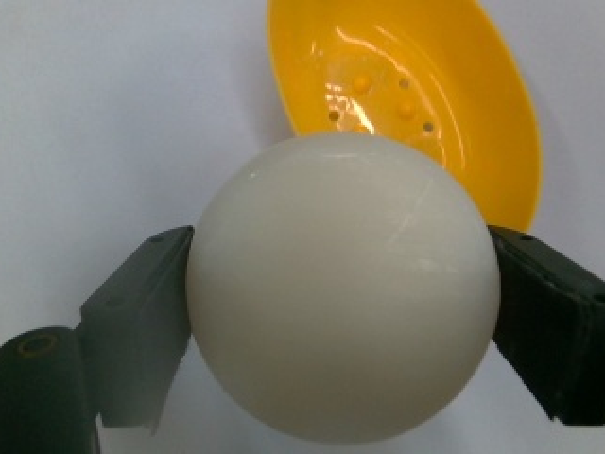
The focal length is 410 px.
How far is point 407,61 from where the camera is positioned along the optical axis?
167mm

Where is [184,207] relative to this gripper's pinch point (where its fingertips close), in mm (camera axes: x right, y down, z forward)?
(-62, -18, 75)

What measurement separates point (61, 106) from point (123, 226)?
6.5 centimetres

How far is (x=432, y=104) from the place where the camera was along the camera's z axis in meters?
0.166

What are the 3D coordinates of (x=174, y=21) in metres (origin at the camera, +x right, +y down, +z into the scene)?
(-0.060, -0.096, 0.191)

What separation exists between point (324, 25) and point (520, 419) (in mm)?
185

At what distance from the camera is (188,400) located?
0.602ft

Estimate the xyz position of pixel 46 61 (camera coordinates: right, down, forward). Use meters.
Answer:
(-0.122, -0.079, 0.193)

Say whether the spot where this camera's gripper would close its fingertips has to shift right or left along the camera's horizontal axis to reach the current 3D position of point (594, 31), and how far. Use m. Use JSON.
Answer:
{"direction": "right", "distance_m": 0.124}

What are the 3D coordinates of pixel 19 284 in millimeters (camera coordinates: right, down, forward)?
(-132, 27, 189)

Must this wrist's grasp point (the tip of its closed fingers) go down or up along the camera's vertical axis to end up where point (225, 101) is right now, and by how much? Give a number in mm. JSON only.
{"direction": "up", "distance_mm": 67}

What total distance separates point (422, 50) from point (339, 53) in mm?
33

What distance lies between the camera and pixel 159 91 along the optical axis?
0.624ft

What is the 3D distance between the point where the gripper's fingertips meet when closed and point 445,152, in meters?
0.081

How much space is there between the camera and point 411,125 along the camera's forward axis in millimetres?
167

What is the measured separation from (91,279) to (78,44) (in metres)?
0.111

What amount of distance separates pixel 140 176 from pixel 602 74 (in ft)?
0.704

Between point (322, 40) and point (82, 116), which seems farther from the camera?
point (82, 116)

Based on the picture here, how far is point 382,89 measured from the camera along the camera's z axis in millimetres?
169

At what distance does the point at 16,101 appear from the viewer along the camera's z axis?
0.193 m

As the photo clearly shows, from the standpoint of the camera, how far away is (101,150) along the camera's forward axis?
190 millimetres

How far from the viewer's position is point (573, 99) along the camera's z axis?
184 mm

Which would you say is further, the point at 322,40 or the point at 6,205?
the point at 6,205

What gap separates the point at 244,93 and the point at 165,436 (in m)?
0.160
